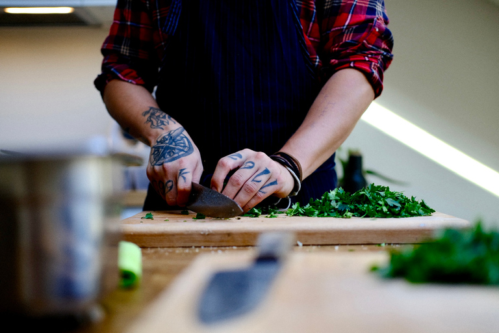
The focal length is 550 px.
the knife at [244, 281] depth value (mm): 492
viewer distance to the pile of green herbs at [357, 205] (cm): 85
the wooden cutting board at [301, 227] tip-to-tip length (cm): 47
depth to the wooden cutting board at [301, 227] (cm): 73
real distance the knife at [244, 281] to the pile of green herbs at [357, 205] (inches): 16
